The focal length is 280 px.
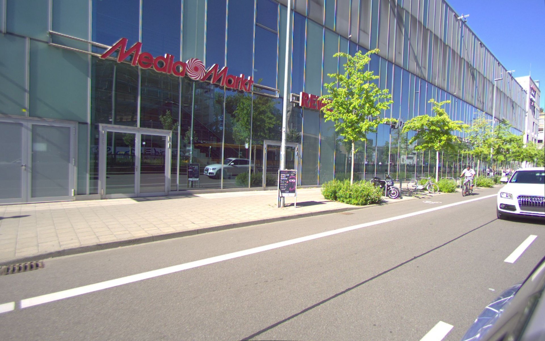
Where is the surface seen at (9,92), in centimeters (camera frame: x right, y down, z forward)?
(-723, -201, 786)

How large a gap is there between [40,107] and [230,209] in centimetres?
627

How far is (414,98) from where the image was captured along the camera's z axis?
947 inches

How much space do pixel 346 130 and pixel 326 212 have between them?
5.05 metres

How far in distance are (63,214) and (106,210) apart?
0.97 meters

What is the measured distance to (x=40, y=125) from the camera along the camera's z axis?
8.33m

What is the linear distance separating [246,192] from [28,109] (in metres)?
7.81

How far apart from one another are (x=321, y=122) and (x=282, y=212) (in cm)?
913

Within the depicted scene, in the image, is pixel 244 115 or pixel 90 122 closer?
pixel 90 122

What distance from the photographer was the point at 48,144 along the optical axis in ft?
27.8

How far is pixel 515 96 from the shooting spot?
5048 centimetres

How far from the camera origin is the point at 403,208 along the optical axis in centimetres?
1077

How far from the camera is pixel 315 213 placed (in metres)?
9.18

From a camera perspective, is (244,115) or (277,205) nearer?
(277,205)

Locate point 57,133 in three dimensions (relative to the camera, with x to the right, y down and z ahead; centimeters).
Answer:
(-645, -99, 858)

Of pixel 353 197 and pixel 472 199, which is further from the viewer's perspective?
pixel 472 199

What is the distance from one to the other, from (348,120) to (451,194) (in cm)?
942

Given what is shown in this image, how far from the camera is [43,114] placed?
8360 millimetres

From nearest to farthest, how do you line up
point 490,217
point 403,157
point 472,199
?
point 490,217, point 472,199, point 403,157

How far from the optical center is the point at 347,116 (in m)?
11.3

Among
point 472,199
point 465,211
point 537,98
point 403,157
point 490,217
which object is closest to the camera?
point 490,217

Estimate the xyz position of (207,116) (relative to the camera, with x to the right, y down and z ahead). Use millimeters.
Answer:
(-2566, -2029, 11709)

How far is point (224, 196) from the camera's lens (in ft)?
36.6
